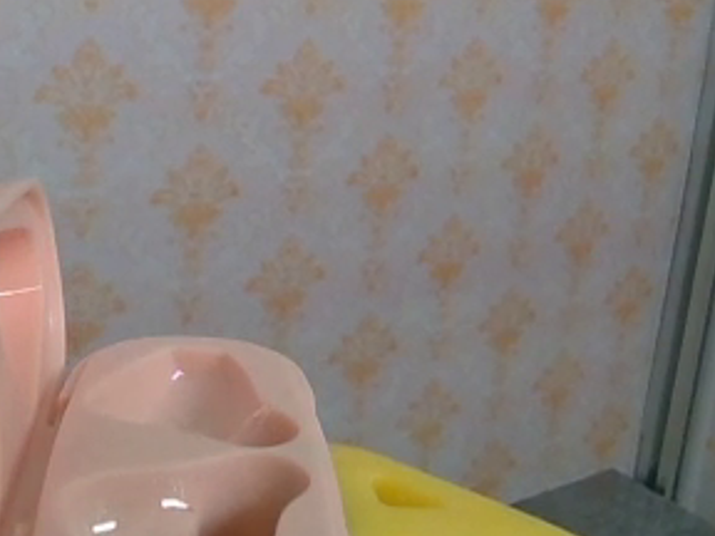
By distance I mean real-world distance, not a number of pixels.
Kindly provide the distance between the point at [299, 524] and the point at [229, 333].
~553 mm.
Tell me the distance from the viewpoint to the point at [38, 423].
~76 mm.
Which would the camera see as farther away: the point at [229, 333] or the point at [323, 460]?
The point at [229, 333].
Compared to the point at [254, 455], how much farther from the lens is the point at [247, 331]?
~550 mm.
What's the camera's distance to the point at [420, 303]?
~715 mm.
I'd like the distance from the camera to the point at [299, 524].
~65 mm.
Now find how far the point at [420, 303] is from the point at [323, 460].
~644 mm.
